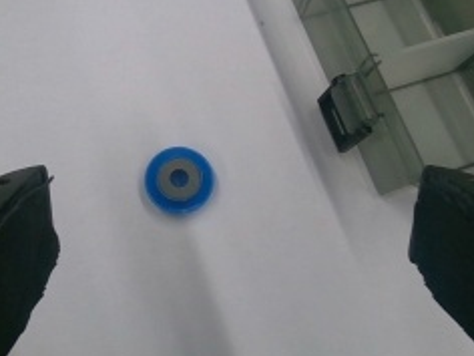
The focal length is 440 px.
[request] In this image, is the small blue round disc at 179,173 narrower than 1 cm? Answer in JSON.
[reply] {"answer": false}
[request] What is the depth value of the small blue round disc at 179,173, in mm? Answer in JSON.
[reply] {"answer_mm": 186}
